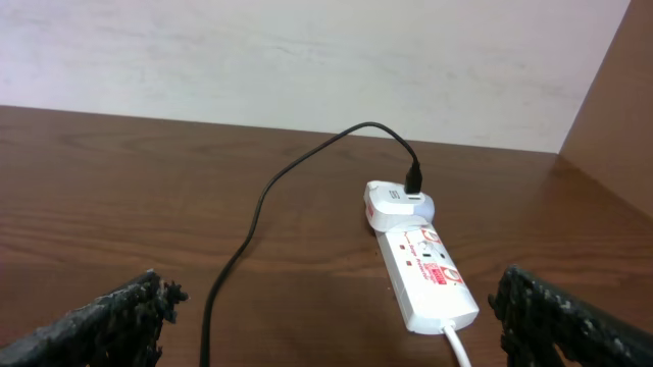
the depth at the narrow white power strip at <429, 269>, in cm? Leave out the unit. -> 30.9
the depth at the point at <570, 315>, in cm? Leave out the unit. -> 6.9
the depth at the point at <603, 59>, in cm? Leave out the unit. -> 59.3
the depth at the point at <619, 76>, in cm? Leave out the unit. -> 56.4
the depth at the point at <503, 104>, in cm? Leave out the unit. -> 62.2
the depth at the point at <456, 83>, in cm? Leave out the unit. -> 59.5
